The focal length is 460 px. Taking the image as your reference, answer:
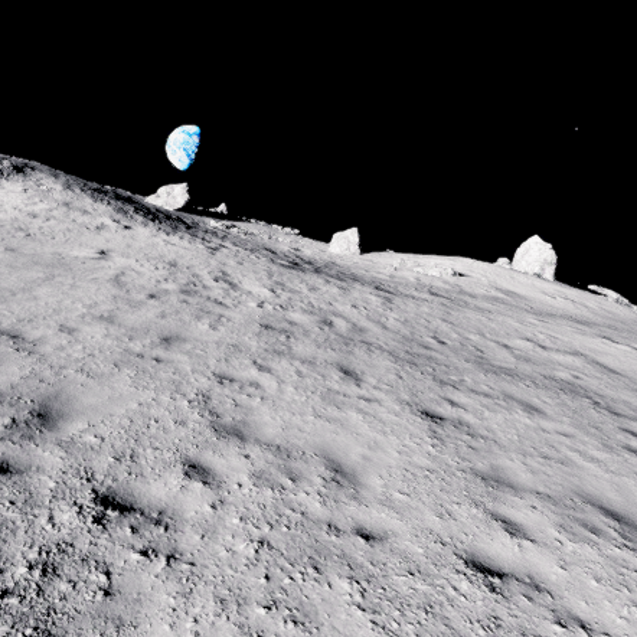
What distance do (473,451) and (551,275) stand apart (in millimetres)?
31909

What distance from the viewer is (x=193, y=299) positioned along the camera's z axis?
581 inches

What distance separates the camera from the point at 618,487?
22.7 ft

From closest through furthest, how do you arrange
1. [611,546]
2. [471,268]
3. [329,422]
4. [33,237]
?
[611,546], [329,422], [33,237], [471,268]

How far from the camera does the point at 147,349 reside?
32.2 ft

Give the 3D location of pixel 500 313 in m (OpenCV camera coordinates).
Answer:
(9.25, -0.17, 22.74)

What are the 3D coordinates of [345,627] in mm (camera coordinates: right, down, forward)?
(233, 2713, 3729)

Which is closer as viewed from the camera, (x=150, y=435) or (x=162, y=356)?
(x=150, y=435)

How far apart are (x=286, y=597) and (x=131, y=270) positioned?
1518 cm

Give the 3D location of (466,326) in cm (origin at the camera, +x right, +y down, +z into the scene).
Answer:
(584, 38, 1775)

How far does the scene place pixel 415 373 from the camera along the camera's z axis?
36.4ft

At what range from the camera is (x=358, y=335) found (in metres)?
13.8

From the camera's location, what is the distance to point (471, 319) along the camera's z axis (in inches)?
772

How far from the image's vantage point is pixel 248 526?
4.88 m

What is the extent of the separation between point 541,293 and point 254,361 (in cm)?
2572

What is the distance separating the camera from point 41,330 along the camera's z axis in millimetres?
9807

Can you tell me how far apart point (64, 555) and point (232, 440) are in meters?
2.77

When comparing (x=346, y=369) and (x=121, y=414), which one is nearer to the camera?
(x=121, y=414)

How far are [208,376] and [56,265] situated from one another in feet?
31.1

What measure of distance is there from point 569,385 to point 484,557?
8916 millimetres

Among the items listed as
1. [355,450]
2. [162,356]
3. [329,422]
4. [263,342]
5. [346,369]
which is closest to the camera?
[355,450]

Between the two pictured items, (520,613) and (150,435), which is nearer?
(520,613)

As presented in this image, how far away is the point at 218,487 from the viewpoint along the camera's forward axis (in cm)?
550
